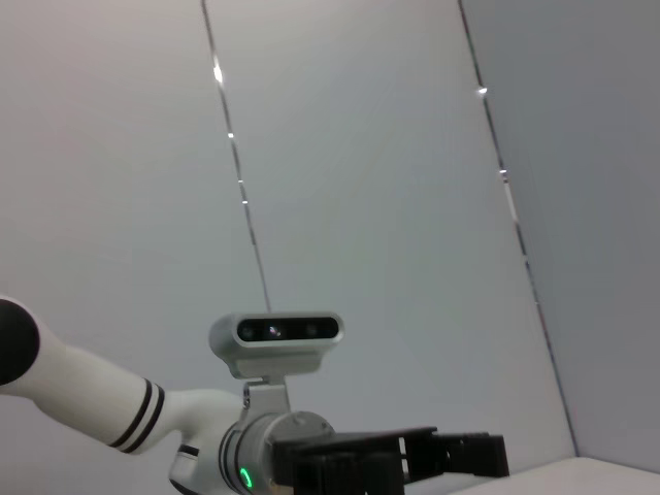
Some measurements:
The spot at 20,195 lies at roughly 80.4 cm from the camera.
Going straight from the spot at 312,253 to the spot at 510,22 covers 42.3 cm.
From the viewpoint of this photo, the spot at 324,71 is 92.2 cm away.
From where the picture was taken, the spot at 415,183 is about 93.1 cm away.
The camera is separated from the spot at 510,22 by 87.3 cm.
